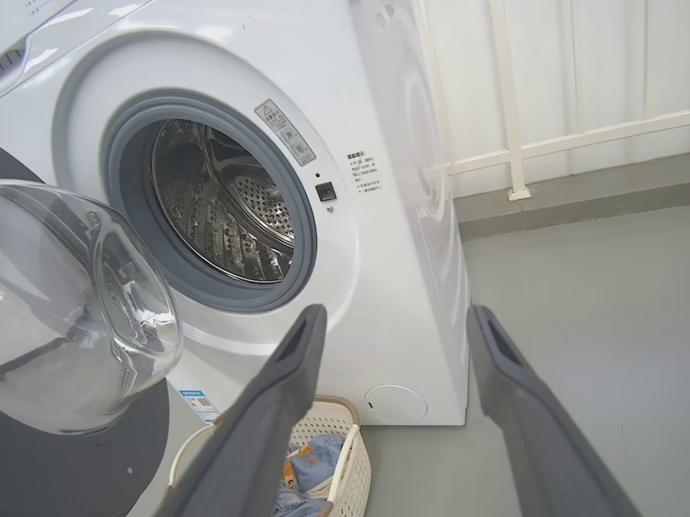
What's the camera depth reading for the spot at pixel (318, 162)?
Close to 38.8 centimeters.
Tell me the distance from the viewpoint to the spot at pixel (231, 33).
I'd estimate 33.0 centimeters.
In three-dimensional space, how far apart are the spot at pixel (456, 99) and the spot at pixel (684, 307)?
74.5 centimeters or so.
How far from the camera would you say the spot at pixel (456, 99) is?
The camera is 97.6 centimeters from the spot at pixel (456, 99).
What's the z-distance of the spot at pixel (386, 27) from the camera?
It's about 39.5 centimeters away.
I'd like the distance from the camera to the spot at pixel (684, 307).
The depth is 56.9 centimeters.
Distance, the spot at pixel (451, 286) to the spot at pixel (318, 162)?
About 30.5 centimeters.
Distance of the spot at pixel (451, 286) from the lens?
56.3 centimeters, roughly.
